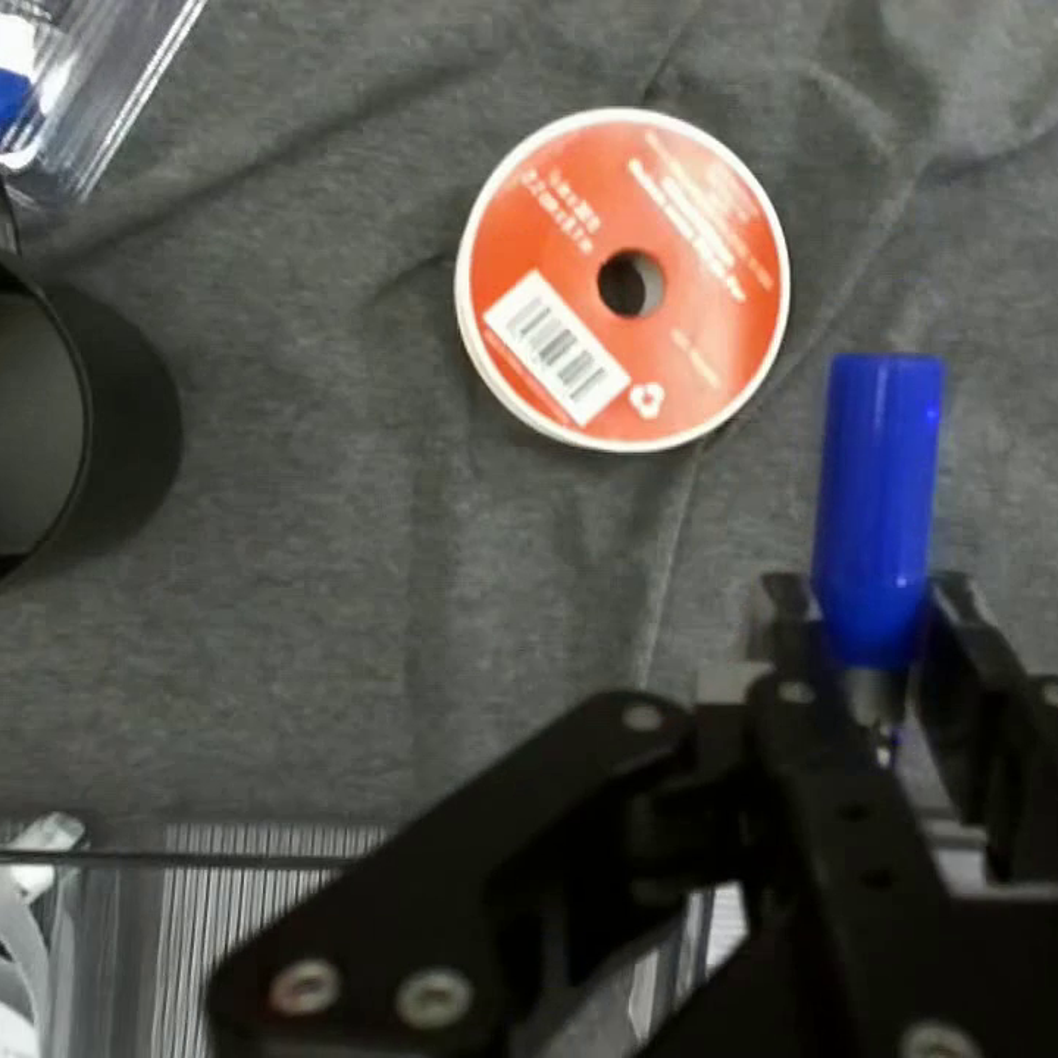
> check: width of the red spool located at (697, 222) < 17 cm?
yes
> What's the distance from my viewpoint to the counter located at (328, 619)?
About 33.3 cm.
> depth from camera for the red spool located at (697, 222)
32.4 cm from the camera.
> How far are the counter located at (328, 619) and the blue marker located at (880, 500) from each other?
~22.3 cm
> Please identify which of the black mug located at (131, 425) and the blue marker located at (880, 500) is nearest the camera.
The blue marker.
